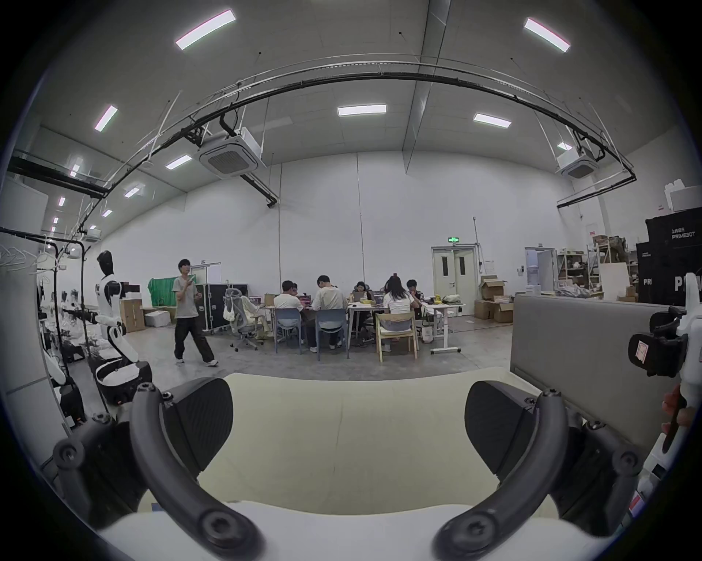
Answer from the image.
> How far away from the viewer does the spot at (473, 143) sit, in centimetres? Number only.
509.0
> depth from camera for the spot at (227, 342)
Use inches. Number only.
152.0
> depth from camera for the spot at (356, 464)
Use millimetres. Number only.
549
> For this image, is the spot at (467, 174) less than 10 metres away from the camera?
Yes
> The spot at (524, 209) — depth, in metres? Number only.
5.580
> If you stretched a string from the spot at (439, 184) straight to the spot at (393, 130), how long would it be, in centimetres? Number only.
222.6
